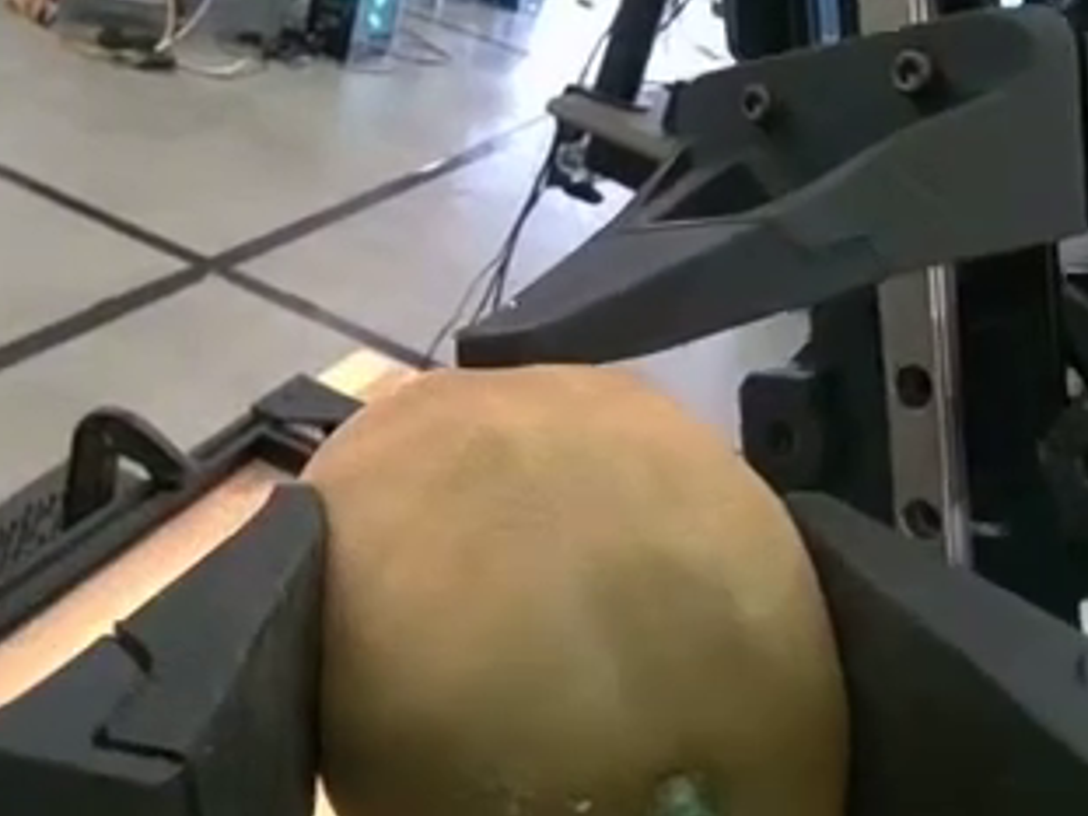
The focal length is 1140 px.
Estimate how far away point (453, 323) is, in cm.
298.8
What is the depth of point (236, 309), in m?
2.757
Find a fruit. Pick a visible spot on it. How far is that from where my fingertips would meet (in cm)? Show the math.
Where the fingertips would meet: pixel (565, 535), depth ≈ 11.0 cm
Fruit: pixel (578, 663), depth ≈ 8.3 cm
Forward = object depth − fingertip depth = 8.3 − 11.0 = -2.7 cm
Right of the fingertips ≈ -0.1 cm
Down from the fingertips ≈ 0.5 cm
Total distance = √(forward² + right² + down²) = √((-2.7)² + (-0.1)² + 0.5²) = 2.7 cm
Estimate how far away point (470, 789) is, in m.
0.083
